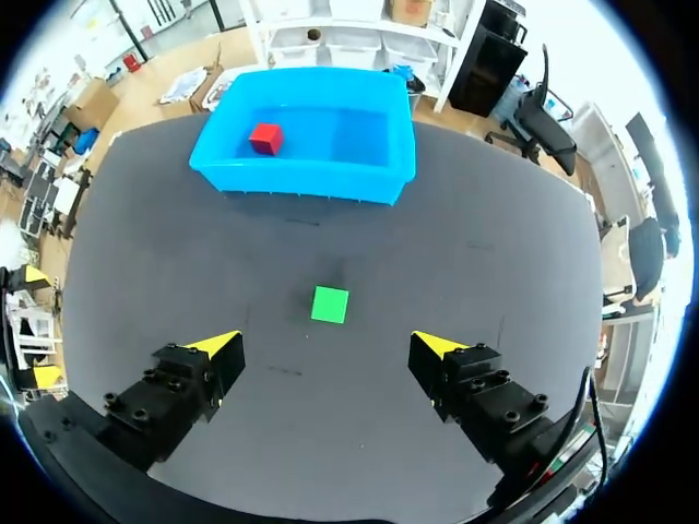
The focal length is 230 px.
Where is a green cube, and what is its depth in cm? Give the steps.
Position in the image: (330, 305)
Edges: (312, 302), (346, 308)
Size in pixels = √((346 - 312)² + (308 - 302)²) = 35 px
Actual size ≈ 3.0 cm
Distance from the camera = focal length × actual size / size in pixels = 230 × 3.0 / 35 = 19.7 cm
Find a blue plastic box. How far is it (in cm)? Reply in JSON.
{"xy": [307, 180], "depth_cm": 21.9}
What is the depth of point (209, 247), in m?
0.241
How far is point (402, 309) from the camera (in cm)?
22.5
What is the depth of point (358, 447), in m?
0.189
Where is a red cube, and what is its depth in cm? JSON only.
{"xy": [264, 138], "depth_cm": 23.9}
